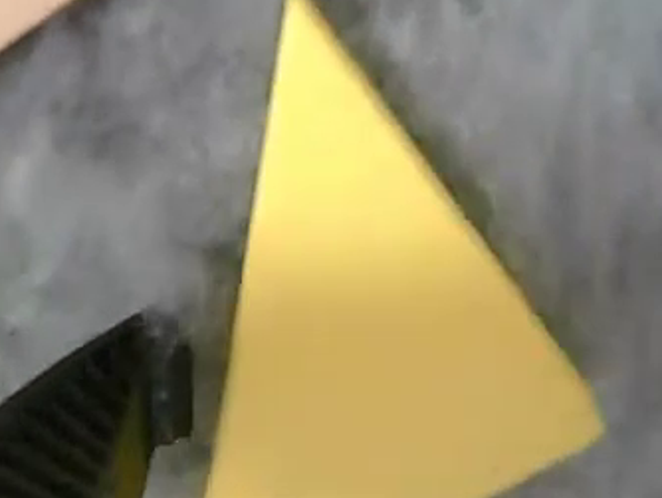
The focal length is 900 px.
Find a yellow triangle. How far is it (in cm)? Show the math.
Pixel: (397, 391)
Endpoints: (236, 320), (577, 376)
Size in pixels = sqrt((577 - 236)^2 + (376 - 320)^2) = 346 px
True size ≈ 4.7 cm
Depth = focal length * true size / size in pixels = 900 * 4.7 / 346 = 12.2 cm
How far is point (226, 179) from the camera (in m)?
0.12
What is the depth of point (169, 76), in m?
0.11
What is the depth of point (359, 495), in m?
0.13
